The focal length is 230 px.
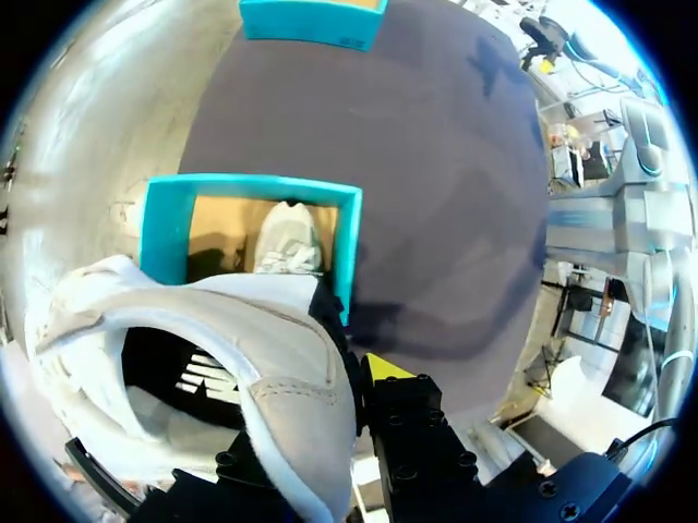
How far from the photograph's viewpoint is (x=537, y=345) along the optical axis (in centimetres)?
168.7

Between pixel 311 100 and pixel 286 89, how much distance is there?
61 mm

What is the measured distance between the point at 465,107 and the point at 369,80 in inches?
10.03

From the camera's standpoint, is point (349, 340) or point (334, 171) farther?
point (349, 340)

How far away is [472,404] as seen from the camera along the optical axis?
1.813 ft

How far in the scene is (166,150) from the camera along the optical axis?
3.100 feet

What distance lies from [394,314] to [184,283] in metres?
0.413

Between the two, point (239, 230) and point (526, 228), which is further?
point (526, 228)

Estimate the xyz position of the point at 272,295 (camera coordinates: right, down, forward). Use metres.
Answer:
(-0.033, 0.013, 0.097)

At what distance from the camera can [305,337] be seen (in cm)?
7.7

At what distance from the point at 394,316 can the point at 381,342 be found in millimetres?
61

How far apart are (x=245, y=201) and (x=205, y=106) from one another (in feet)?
0.823

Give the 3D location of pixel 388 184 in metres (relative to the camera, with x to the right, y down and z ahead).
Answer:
(0.079, -0.156, 0.414)

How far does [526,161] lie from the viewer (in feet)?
1.567

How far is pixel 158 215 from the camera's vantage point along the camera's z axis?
244 mm

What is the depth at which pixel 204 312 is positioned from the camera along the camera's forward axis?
67 mm

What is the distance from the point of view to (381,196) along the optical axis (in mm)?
414

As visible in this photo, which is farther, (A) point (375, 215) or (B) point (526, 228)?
(B) point (526, 228)

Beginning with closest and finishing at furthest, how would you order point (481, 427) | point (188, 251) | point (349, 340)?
point (188, 251), point (349, 340), point (481, 427)

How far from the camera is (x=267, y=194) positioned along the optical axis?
0.325m

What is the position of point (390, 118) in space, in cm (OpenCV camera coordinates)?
(9.0, -30.5, 39.7)

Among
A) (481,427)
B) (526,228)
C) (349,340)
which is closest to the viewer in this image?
(349,340)

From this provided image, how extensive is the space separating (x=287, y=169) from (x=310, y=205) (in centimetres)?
8.0
